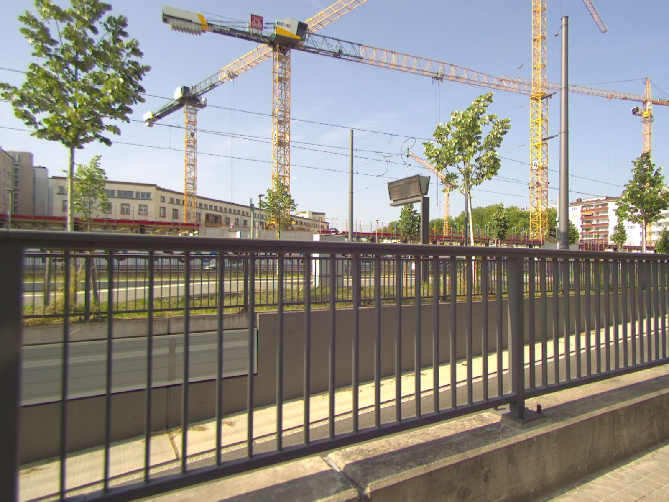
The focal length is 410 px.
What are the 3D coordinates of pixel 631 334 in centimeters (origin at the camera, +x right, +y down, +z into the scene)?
(239, 64, 324)

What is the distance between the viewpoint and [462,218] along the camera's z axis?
1370 cm

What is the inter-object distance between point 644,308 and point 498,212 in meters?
34.0

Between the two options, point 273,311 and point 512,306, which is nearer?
point 512,306

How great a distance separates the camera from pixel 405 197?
43.5 feet

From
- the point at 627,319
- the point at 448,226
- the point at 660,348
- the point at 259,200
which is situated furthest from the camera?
the point at 448,226

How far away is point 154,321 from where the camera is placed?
6.69 metres

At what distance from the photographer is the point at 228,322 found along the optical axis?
7.29 metres

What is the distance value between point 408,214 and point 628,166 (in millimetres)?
14901

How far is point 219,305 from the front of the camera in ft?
24.1

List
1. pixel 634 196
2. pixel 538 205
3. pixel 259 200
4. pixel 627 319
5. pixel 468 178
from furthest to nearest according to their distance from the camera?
pixel 538 205 → pixel 259 200 → pixel 634 196 → pixel 468 178 → pixel 627 319

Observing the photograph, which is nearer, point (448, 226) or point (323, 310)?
point (323, 310)

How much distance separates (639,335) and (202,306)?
7436 millimetres

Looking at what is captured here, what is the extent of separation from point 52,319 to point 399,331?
20.8 ft

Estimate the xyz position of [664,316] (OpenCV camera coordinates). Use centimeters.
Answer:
(297, 57, 362)

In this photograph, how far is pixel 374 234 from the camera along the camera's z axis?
54.0 metres

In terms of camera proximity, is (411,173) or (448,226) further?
(448,226)

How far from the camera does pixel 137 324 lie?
258 inches

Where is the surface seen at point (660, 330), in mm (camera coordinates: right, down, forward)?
(2801, 659, 3456)

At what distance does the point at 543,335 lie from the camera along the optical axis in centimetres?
1160

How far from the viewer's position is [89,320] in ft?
20.6

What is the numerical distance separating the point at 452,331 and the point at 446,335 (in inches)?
8.8

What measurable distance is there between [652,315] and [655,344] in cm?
27
